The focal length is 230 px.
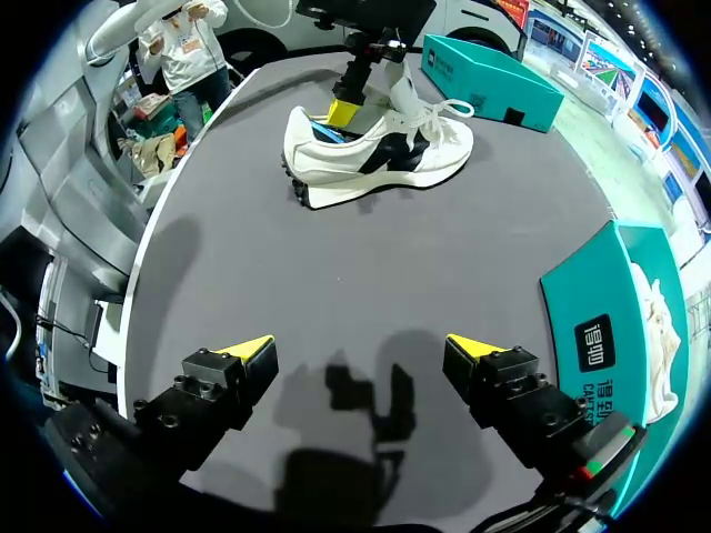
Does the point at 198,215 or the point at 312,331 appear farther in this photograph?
the point at 198,215

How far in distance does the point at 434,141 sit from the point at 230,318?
0.340 m

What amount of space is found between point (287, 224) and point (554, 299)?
0.358 metres

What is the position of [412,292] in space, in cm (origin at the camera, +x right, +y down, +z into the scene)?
(5.6, 4.0, 24.9)

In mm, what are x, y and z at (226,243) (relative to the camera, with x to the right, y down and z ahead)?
(-184, -16, 286)

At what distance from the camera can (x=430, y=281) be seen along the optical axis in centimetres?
25.4

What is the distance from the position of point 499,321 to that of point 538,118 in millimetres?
547

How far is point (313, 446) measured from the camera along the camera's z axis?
0.567 ft

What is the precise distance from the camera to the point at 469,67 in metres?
0.329

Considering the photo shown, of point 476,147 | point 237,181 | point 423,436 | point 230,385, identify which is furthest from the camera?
point 476,147

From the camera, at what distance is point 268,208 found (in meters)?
0.311

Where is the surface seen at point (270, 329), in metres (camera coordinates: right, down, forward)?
(-0.097, 0.080, 0.233)

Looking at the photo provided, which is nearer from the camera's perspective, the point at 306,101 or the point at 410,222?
the point at 410,222

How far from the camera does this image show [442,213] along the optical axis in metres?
0.297

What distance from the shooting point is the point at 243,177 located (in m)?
0.347

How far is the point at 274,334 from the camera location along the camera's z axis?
23.0 cm

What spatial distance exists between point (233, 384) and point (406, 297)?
206 millimetres

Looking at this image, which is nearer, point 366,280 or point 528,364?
point 528,364

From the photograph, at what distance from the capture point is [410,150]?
0.888 ft

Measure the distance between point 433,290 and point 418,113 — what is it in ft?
0.685

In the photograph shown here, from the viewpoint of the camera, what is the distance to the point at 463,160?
306 millimetres

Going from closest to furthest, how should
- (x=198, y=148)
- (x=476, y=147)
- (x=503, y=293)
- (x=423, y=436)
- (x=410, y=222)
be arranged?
(x=423, y=436)
(x=503, y=293)
(x=410, y=222)
(x=476, y=147)
(x=198, y=148)

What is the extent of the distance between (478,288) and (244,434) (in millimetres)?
311
